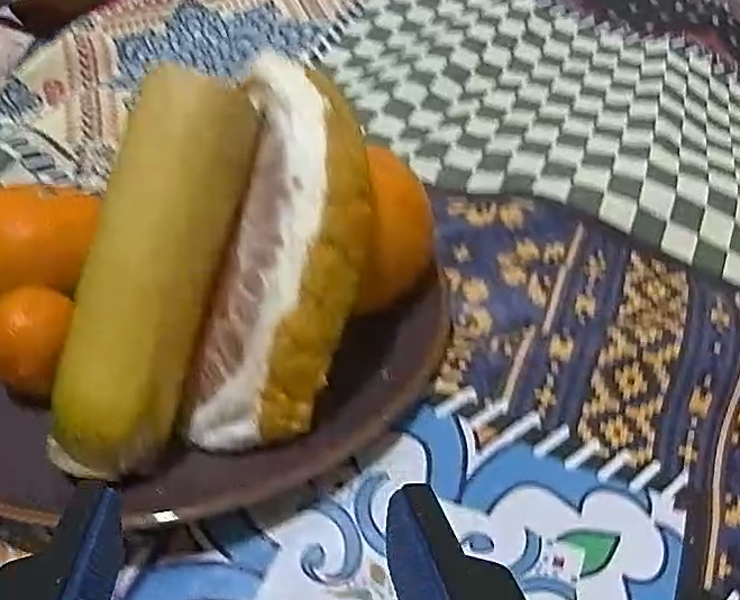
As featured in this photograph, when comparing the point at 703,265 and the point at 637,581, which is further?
the point at 703,265

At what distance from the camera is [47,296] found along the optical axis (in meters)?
0.198

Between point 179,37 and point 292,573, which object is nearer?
point 292,573

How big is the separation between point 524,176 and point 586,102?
0.281 feet

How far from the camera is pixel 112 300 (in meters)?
0.169

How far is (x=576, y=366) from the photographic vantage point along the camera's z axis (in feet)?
0.691

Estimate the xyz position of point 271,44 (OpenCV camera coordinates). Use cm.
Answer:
(-5.4, -15.2, 39.1)

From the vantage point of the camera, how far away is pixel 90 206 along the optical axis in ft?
0.756

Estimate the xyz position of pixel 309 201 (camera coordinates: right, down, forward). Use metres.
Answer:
(-0.015, -0.025, 0.173)

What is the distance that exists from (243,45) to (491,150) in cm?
17.8

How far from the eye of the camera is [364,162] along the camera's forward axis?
0.184m

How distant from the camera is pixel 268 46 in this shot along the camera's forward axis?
0.389m

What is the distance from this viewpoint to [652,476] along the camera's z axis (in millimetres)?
187

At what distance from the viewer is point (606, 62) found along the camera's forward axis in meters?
0.374

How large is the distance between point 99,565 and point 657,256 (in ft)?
0.785

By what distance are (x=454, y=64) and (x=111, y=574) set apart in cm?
32.7

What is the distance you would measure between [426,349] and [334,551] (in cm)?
6.6

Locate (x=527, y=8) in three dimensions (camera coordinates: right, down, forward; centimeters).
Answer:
(10.3, -18.0, 40.1)

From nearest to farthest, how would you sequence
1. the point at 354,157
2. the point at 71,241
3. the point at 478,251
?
the point at 354,157
the point at 71,241
the point at 478,251

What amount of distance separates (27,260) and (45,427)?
0.058m

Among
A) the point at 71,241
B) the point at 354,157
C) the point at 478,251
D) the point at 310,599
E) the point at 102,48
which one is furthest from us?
the point at 102,48

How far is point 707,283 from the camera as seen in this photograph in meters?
0.256
